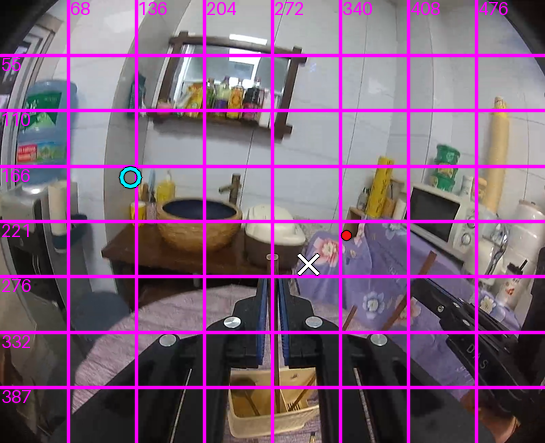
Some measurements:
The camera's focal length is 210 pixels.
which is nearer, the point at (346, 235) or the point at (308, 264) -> Should be the point at (308, 264).
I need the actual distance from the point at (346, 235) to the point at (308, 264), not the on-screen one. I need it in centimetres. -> Best guess: 61.3 centimeters.
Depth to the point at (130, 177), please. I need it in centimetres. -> 84.6 centimeters.
